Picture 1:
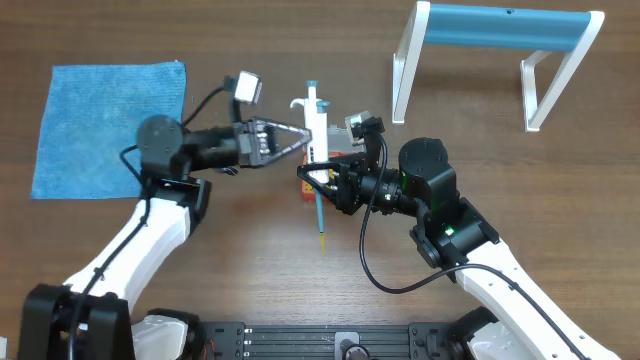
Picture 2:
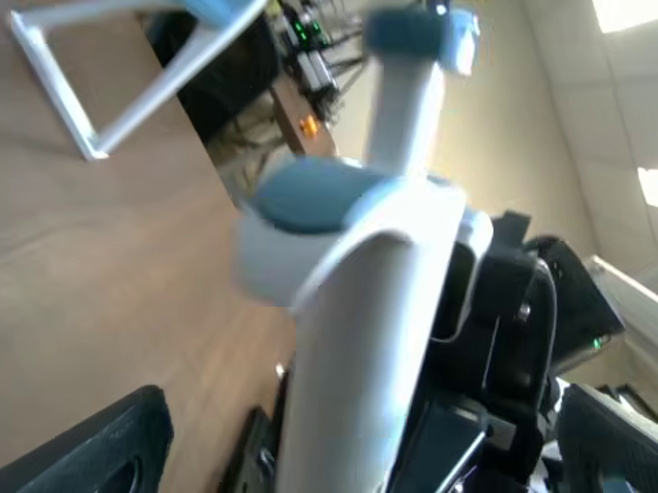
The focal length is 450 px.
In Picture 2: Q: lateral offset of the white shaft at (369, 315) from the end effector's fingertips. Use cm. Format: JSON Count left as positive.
{"left_cm": -0.3}
